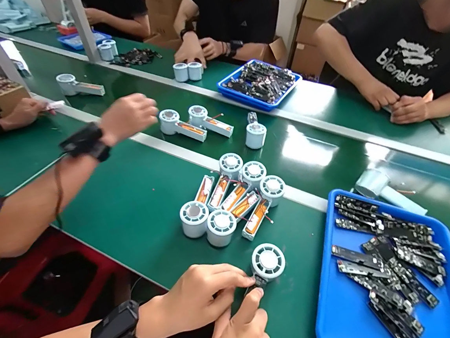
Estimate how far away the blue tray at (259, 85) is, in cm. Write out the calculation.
Opposite edges: (216, 85), (301, 76)
True span ≈ 34.8 cm
Apparent span = √((301 − 216)² + (85 − 76)²) = 85 px
Focal length ≈ 220 px
Distance from the camera = focal length × true span ÷ apparent span = 220 × 34.8 ÷ 85 = 90.1 cm
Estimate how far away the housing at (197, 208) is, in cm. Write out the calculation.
Opposite edges: (204, 175), (194, 238)
True span ≈ 14.5 cm
Apparent span = √((204 − 194)² + (238 − 175)²) = 64 px
Distance from the camera = focal length × true span ÷ apparent span = 220 × 14.5 ÷ 64 = 49.8 cm
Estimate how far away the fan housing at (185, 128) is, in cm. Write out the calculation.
Opposite edges: (159, 121), (206, 130)
True span ≈ 15.3 cm
Apparent span = √((206 − 159)² + (130 − 121)²) = 48 px
Distance from the camera = focal length × true span ÷ apparent span = 220 × 15.3 ÷ 48 = 70.1 cm
